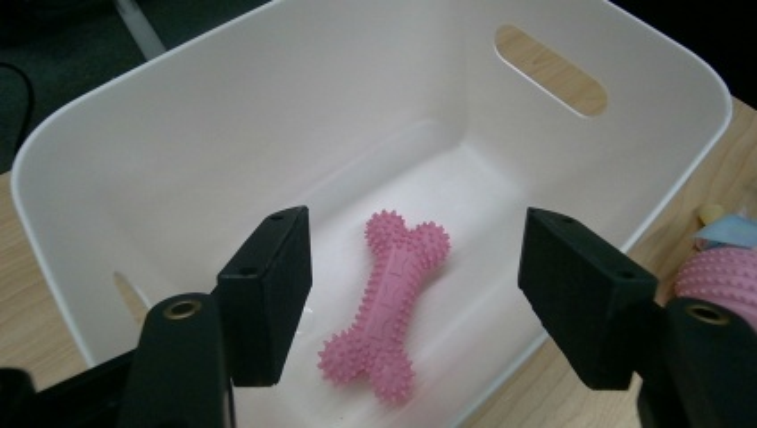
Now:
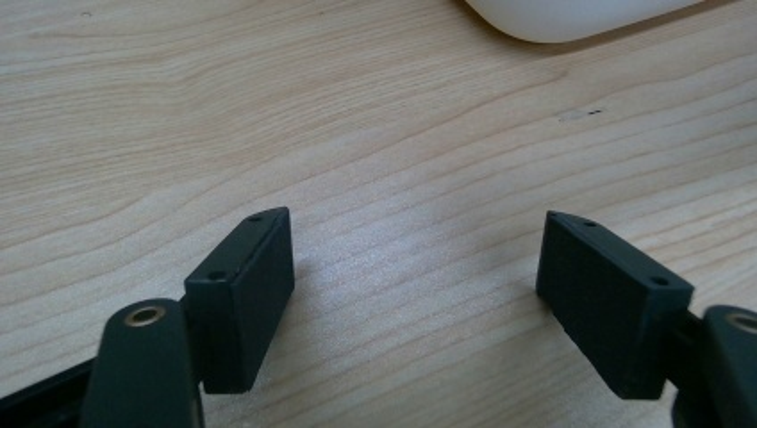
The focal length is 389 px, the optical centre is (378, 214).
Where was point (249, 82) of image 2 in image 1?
out of view
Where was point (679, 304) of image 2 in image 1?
on the gripper
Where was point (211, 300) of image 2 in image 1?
on the gripper
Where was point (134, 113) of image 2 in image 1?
out of view
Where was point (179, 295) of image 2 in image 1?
on the gripper
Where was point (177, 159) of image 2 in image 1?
out of view
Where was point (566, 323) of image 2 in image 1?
on the gripper
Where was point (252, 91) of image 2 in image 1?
out of view
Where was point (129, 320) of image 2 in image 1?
on the gripper
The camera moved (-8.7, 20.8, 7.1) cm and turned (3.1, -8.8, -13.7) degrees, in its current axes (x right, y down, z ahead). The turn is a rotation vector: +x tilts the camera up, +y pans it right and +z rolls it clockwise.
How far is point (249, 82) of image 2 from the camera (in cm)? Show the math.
In image 1: out of view, so can't triangulate
Depth ≈ 14.4 cm
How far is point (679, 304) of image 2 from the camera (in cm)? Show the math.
In image 1: it moves with the camera, so can't triangulate
Depth ≈ 6.3 cm
